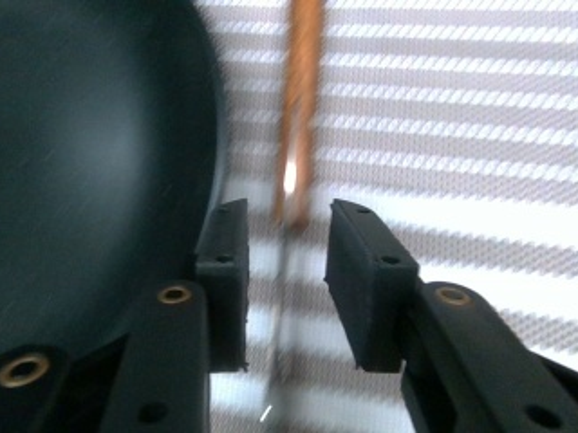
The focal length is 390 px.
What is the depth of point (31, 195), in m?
0.149
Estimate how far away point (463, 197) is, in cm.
13.1
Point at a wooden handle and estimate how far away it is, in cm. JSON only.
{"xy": [295, 154], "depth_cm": 14.1}
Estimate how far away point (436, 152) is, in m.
0.135
